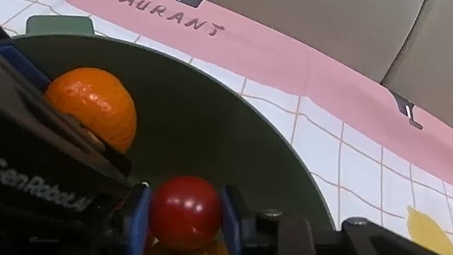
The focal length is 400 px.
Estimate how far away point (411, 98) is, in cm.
41.3
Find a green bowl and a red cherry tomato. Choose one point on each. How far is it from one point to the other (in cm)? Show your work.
Green bowl: at (193, 125), depth ≈ 19.5 cm
Red cherry tomato: at (185, 208), depth ≈ 13.0 cm
Offset across the image ≈ 2.5 cm
Depth offset = 19.5 - 13.0 = 6.5 cm
Distance = sqrt(offset across the image^2 + depth offset^2) = sqrt(2.5^2 + 6.5^2) = 7.0 cm
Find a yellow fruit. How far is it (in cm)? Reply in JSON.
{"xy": [424, 230], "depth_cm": 27.2}
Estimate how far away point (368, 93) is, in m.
0.374
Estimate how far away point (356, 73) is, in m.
0.397
